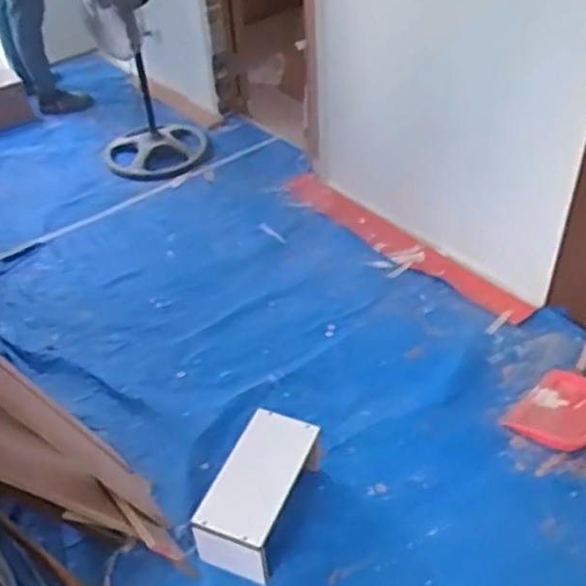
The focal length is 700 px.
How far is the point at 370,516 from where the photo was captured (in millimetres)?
1797

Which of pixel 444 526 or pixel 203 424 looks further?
pixel 203 424

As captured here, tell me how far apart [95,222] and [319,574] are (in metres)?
1.72

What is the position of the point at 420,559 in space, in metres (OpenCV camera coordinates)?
(0.316, 0.661, 1.703)

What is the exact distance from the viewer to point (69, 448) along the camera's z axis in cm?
157.8

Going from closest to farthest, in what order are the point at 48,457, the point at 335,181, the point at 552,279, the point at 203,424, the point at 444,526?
the point at 48,457
the point at 444,526
the point at 203,424
the point at 552,279
the point at 335,181

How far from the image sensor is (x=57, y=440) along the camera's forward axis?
5.173 feet

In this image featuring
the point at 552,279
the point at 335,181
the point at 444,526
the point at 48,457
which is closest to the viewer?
the point at 48,457

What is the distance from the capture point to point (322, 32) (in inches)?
100.31

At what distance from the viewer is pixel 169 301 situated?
2.44m

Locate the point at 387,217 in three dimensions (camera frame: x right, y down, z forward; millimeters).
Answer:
(360, -285, 2664)

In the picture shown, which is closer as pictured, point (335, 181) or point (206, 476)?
point (206, 476)

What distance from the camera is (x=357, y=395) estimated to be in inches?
82.35

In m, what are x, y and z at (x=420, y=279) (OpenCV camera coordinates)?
(0.461, -0.048, 2.507)

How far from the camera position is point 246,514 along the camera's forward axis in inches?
63.21

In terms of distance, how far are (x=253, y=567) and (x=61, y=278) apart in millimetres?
1294

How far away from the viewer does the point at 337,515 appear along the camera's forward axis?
1.82m

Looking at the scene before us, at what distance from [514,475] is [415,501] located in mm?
289

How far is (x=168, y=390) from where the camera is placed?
7.062 ft

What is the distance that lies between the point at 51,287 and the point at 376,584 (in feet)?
4.87

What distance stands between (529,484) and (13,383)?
51.85 inches

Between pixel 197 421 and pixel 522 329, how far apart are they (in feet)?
3.62

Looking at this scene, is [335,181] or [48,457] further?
[335,181]
